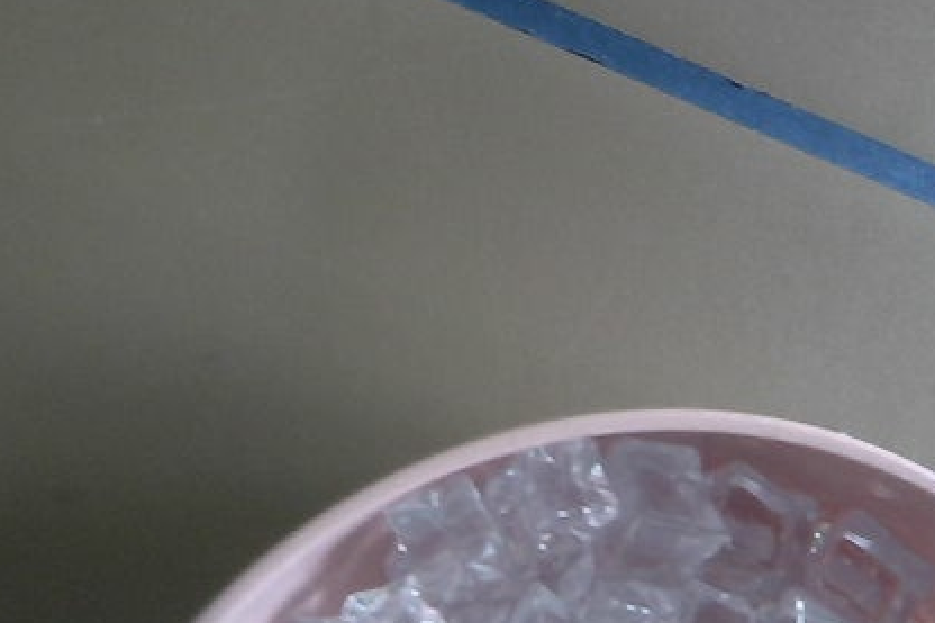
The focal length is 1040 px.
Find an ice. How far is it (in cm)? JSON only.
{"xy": [864, 570], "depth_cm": 22.4}
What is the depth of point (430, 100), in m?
0.265
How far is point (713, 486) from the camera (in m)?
0.216
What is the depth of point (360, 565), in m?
0.216
